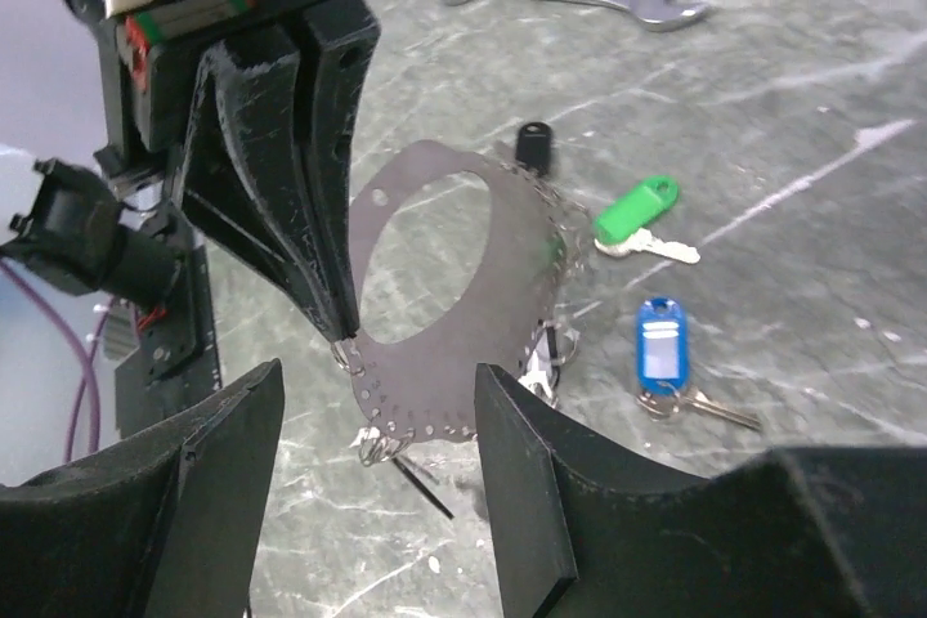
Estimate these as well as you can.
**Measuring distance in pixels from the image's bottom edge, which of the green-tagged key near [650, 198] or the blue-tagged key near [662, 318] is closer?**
the blue-tagged key

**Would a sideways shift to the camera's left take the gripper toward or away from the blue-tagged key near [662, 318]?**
away from

